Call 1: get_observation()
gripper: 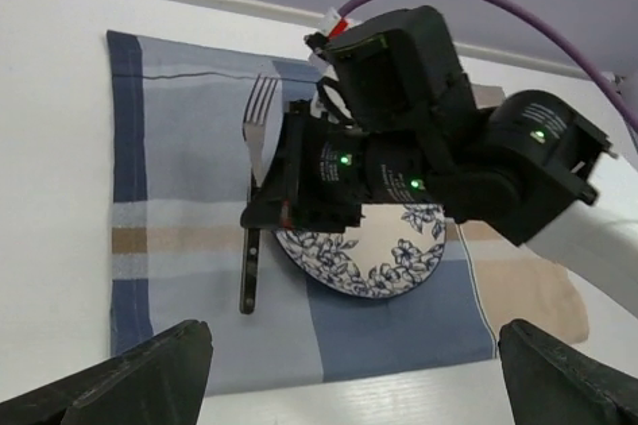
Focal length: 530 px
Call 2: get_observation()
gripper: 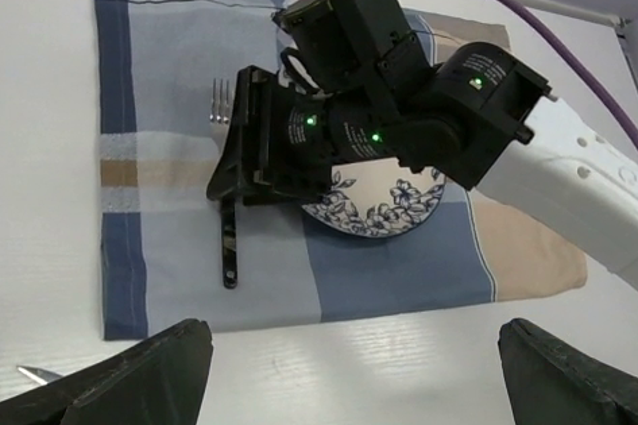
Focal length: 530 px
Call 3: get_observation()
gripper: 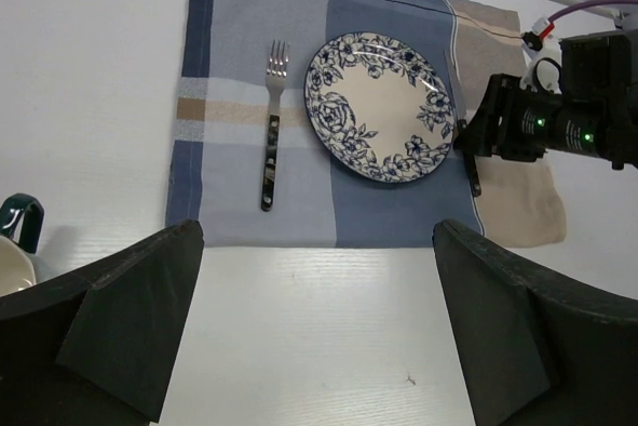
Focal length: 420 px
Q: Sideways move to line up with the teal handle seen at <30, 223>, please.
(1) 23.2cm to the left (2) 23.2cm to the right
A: 1
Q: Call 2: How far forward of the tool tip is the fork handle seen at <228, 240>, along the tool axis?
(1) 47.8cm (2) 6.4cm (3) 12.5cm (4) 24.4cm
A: 4
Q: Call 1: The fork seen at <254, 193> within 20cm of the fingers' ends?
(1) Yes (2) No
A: 2
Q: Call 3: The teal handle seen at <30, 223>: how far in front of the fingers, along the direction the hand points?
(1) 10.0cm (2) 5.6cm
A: 1
